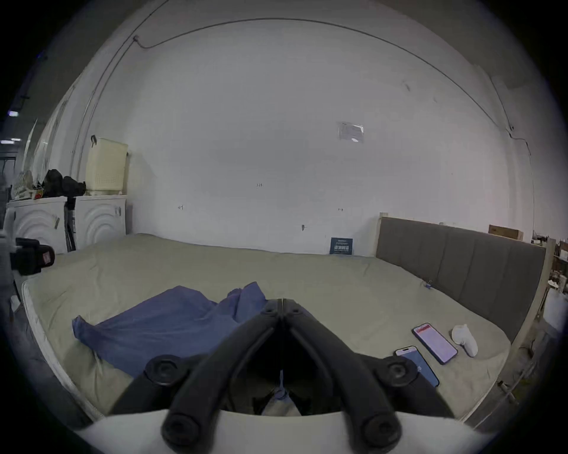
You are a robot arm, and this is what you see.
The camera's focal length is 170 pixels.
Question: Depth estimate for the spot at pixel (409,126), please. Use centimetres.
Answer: 111.9 cm

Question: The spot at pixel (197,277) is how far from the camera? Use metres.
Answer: 0.613 m

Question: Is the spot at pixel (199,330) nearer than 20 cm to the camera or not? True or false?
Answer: False

